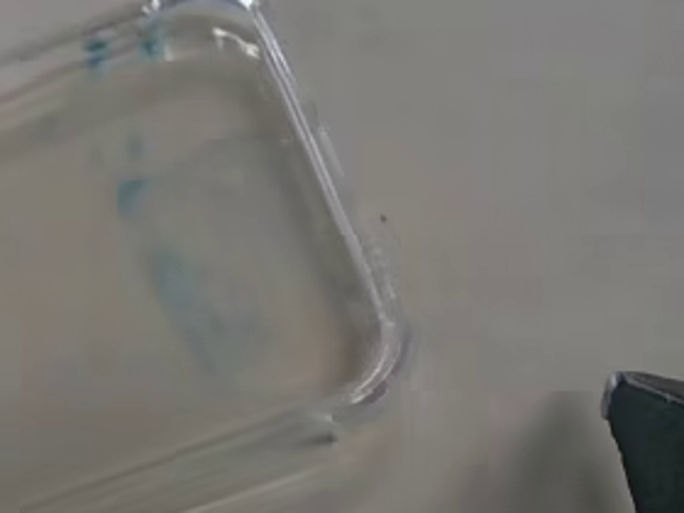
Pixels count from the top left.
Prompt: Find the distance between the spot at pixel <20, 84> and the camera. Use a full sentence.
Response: The camera is separated from the spot at pixel <20, 84> by 0.120 m.

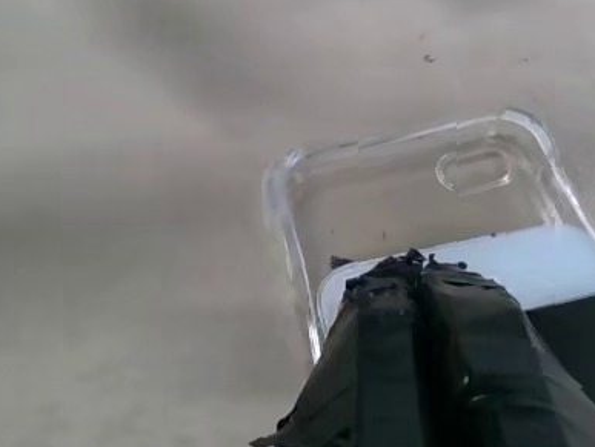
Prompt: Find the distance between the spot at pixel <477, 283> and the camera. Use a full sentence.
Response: The camera is separated from the spot at pixel <477, 283> by 0.098 m.

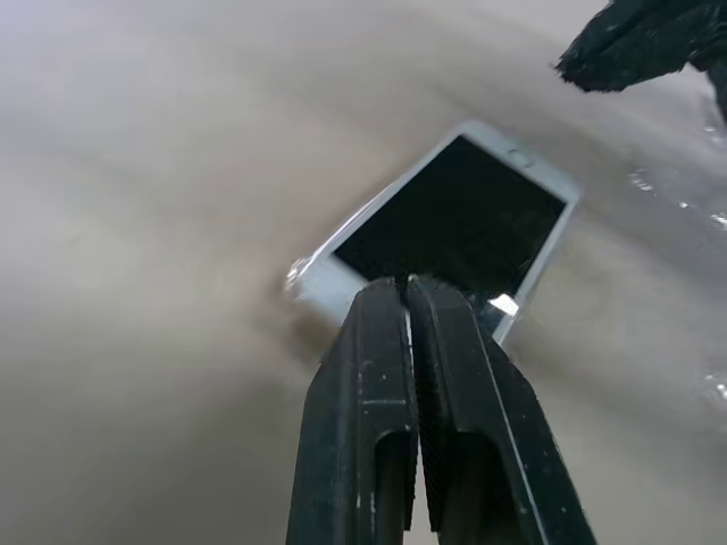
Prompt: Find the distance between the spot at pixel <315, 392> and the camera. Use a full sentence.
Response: The camera is separated from the spot at pixel <315, 392> by 0.066 m.

